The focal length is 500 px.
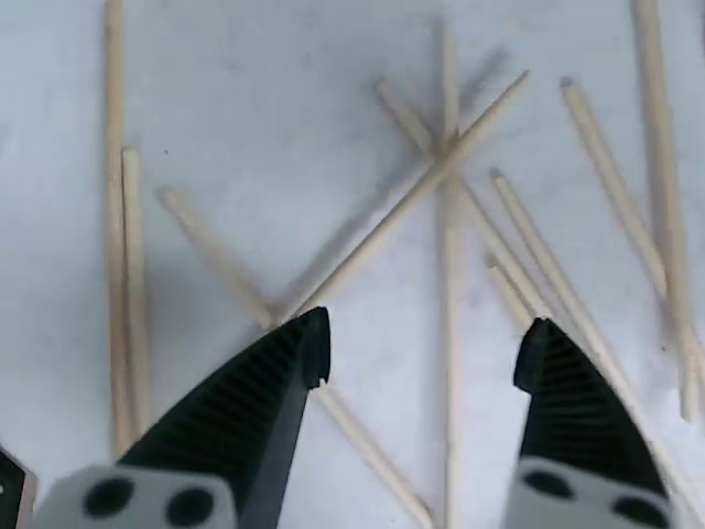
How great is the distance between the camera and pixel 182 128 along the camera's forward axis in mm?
181

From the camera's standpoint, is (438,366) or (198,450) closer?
(198,450)

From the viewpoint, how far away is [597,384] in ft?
0.336

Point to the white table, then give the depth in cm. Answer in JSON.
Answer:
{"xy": [277, 89], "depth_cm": 18.0}

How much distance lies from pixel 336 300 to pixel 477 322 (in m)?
0.055

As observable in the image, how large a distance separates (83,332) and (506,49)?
0.620ft

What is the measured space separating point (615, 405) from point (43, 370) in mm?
195

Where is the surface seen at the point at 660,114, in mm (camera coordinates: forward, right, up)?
(186, 111, 56)

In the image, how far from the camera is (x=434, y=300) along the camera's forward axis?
19.1 cm

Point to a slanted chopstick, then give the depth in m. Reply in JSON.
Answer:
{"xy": [397, 211], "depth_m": 0.186}

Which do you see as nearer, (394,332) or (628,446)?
(628,446)

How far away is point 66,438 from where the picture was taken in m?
0.193

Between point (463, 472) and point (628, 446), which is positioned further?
point (463, 472)

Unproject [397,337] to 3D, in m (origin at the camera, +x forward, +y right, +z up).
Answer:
(0.191, 0.013, -0.028)

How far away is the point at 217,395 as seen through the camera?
0.333 feet

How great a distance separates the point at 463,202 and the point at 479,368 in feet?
0.213

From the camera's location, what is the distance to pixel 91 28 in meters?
0.177

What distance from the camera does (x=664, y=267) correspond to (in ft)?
0.633

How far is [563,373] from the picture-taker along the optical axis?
0.107 m
